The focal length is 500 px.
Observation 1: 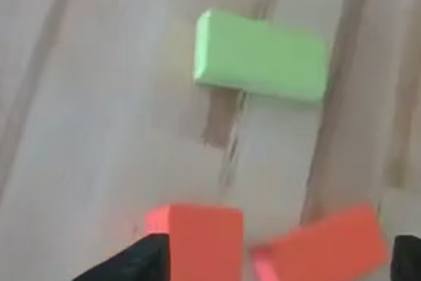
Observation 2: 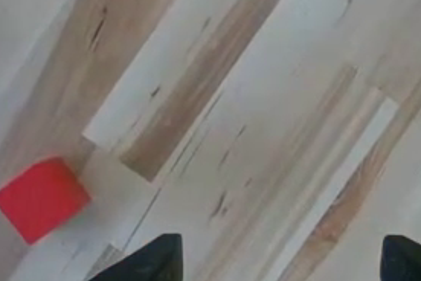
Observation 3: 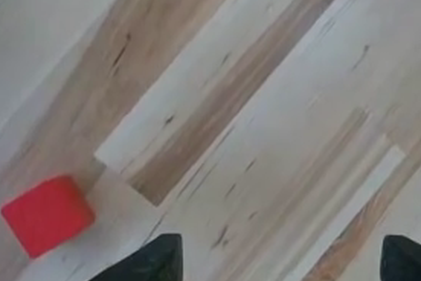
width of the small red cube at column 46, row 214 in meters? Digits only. 0.036
